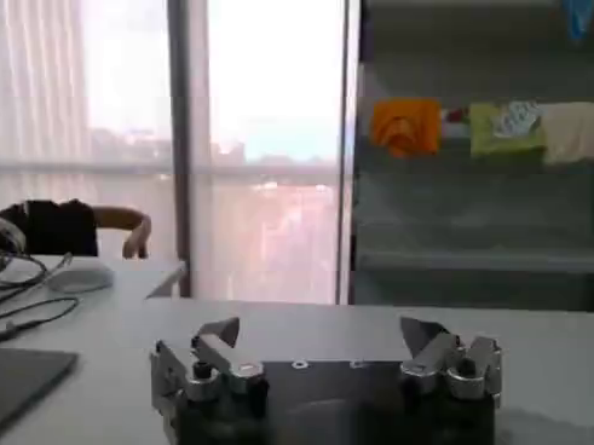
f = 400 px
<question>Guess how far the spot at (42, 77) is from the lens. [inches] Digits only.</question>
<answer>69.6</answer>
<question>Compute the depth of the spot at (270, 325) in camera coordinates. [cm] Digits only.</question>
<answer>52.6</answer>
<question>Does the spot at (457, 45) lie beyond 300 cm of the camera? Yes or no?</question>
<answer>no</answer>
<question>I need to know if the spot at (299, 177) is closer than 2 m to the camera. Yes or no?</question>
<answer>yes</answer>
